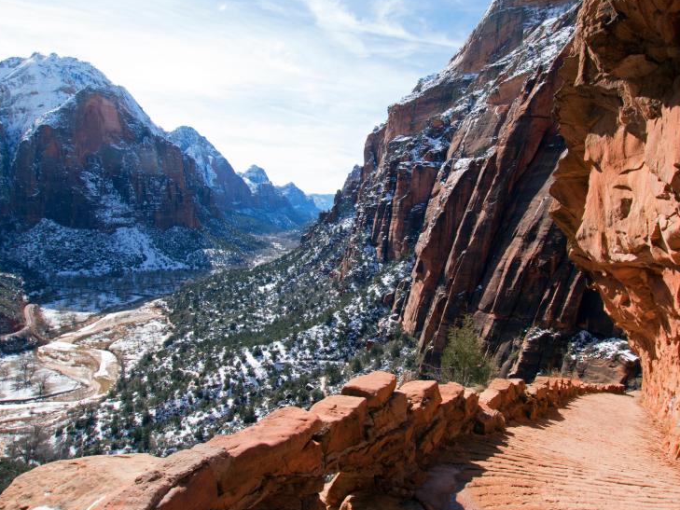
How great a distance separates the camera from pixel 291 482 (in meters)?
5.66

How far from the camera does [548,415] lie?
14872 millimetres

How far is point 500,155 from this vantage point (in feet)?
144

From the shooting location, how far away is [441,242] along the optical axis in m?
49.6

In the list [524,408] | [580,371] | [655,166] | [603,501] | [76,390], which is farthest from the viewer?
[76,390]

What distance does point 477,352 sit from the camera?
34465mm

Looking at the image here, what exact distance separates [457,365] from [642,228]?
905 inches

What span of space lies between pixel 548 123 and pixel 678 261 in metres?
34.5

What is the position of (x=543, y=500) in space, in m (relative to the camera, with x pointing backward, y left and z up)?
(-7.31, -3.04, -3.68)

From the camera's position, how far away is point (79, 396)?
55570 millimetres

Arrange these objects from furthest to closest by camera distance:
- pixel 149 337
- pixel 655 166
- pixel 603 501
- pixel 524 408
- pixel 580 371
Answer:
pixel 149 337 > pixel 580 371 > pixel 524 408 > pixel 655 166 > pixel 603 501

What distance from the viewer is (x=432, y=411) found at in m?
9.13

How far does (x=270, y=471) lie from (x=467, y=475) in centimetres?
440

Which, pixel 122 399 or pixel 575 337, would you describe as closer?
pixel 575 337

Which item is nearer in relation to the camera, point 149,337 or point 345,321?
point 345,321

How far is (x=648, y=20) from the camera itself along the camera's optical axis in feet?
32.2

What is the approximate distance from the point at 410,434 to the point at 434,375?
1389 inches

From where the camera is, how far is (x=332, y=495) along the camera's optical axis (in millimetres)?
7245

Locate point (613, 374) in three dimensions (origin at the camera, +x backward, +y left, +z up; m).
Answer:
(-33.18, -18.59, -8.12)

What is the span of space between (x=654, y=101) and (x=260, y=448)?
35.1ft

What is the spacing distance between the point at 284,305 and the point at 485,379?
46381mm

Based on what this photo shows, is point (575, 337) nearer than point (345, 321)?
Yes

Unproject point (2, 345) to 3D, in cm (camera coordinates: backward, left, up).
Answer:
(-7242, 5175, -1384)
